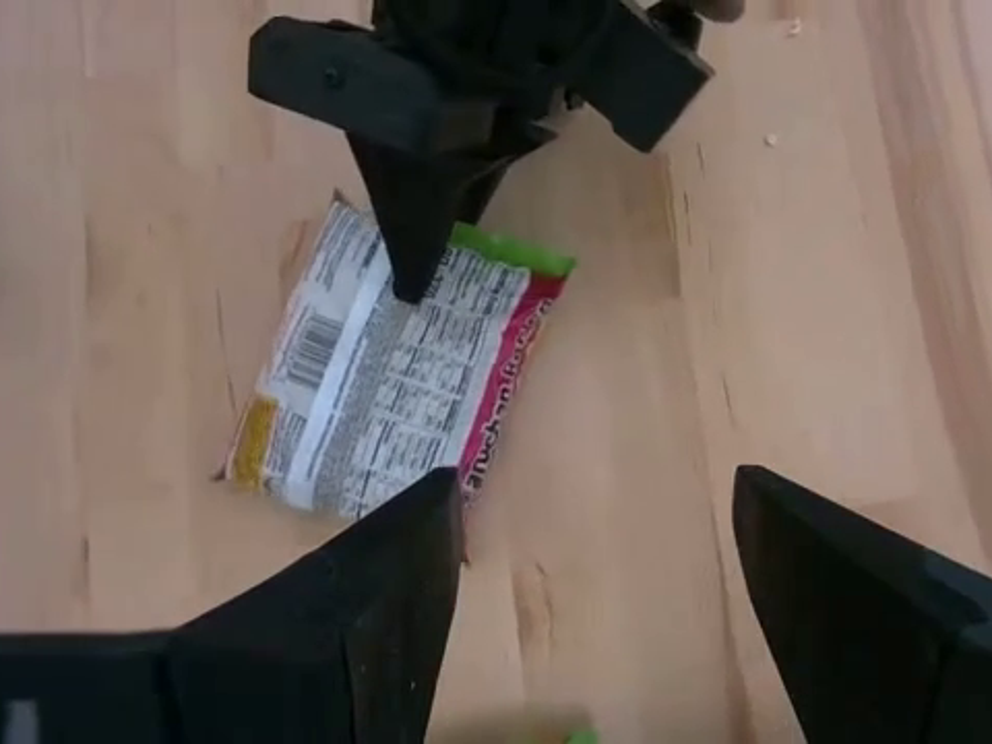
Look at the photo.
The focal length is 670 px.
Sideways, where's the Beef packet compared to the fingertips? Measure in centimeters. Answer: I'd say 7.1 centimeters left.
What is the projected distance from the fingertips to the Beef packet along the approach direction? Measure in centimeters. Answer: About 15.0 centimeters along the axis.
